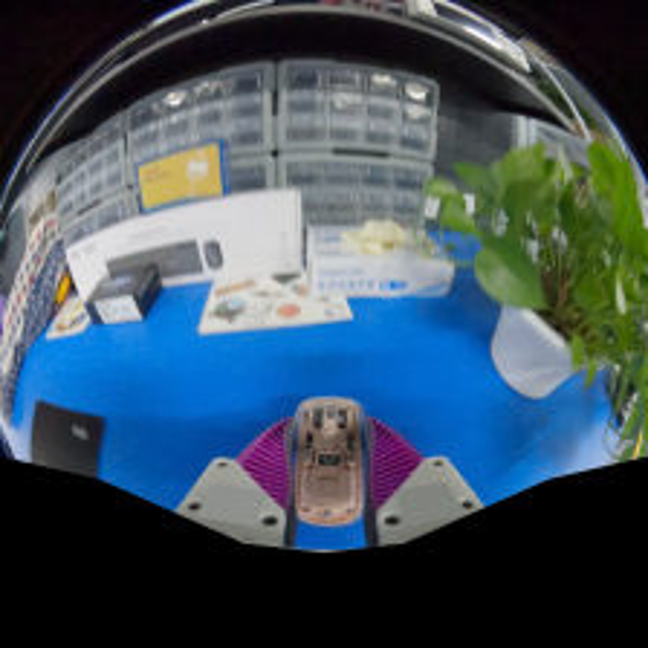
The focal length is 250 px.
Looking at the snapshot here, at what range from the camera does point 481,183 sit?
0.705ft

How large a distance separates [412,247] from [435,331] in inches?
5.34

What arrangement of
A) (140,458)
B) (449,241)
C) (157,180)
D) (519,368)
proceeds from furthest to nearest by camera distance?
1. (449,241)
2. (157,180)
3. (519,368)
4. (140,458)

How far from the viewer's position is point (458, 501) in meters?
0.06

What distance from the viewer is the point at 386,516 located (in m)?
0.07

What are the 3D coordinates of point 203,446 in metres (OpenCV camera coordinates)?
(-0.114, 0.117, 0.198)

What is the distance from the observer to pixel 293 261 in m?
0.41

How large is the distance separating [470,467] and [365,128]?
491 millimetres

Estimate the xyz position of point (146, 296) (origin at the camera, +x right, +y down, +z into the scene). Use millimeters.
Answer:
(-294, -44, 339)

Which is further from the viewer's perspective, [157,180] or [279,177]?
[279,177]

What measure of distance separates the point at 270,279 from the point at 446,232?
1.703 ft

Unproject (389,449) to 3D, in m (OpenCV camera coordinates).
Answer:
(0.032, 0.063, 0.113)

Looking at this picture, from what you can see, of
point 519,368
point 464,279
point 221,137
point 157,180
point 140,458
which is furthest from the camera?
point 464,279

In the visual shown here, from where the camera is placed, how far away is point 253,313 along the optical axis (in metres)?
0.34

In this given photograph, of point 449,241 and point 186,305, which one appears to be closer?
point 186,305

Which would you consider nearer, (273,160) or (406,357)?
(406,357)

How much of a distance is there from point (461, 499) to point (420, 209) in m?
0.48

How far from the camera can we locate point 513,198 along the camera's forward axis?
0.506 feet

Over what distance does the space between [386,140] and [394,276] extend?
0.816 ft

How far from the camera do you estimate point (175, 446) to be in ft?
0.63

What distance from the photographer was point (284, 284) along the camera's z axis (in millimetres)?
397

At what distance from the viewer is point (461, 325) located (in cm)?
33.2

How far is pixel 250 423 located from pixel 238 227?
0.938 ft
